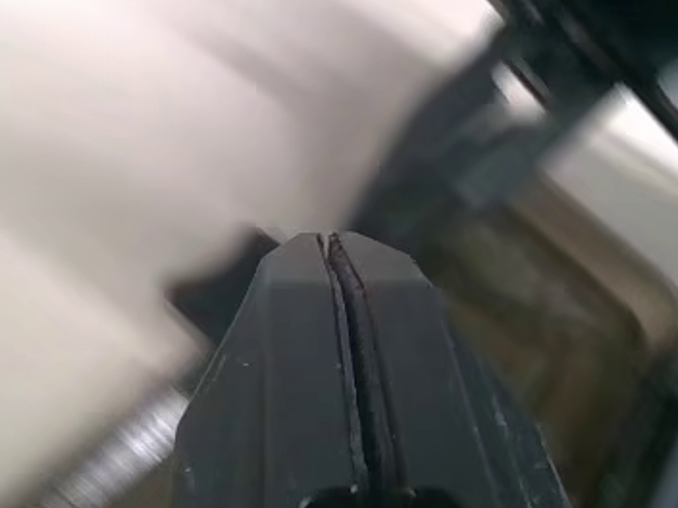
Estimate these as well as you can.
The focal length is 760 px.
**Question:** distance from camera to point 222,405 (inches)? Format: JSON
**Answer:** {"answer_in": 2.5}

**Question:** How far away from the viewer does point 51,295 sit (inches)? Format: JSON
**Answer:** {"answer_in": 6.2}

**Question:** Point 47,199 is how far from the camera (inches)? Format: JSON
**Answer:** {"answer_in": 6.7}

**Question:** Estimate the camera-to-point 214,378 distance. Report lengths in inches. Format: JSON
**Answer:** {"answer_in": 2.7}

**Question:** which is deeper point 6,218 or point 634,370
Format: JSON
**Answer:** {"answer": "point 634,370"}

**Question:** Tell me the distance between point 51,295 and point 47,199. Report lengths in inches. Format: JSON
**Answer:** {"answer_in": 1.0}

